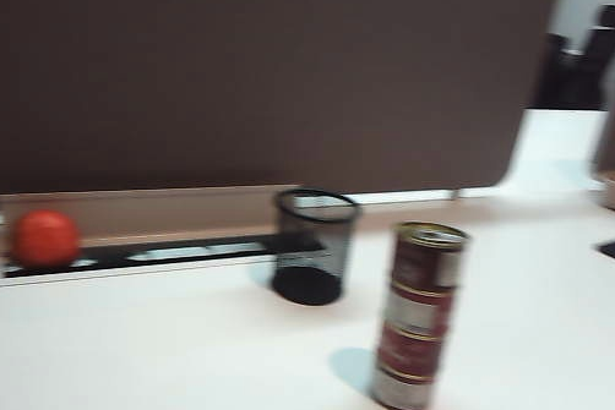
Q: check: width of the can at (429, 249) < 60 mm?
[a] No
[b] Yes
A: [b]
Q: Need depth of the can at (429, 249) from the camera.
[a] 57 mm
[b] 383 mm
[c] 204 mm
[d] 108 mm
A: [b]
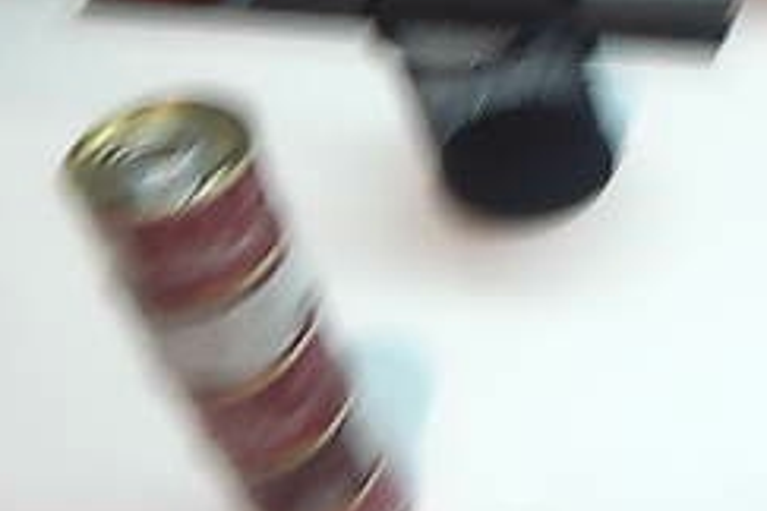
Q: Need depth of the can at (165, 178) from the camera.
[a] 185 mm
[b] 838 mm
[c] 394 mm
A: [c]
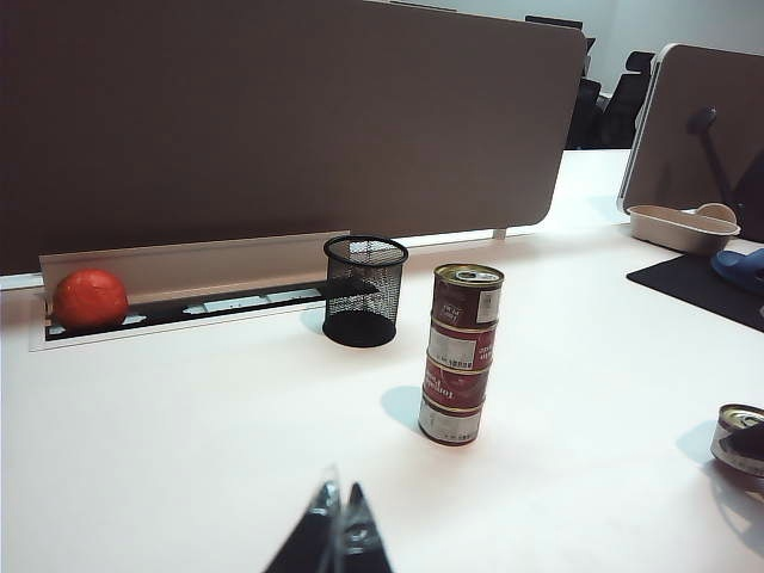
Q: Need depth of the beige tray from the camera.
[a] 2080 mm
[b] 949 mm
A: [b]
